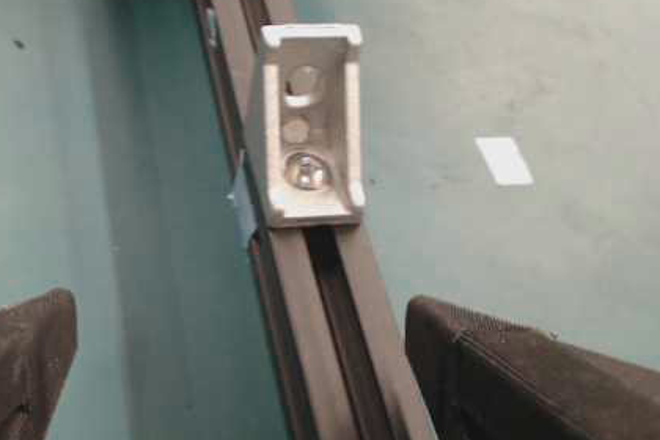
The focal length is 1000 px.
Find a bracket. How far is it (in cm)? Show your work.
Position in the image: (311, 124)
Opposite edges: (303, 24), (307, 226)
Size in pixels = sqrt((307 - 303)^2 + (226 - 24)^2) = 202 px
Real size ≈ 3.8 cm
Depth = focal length * real size / size in pixels = 1000 * 3.8 / 202 = 18.8 cm
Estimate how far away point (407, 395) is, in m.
0.169
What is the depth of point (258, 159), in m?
0.196
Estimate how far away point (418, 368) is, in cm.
16.1
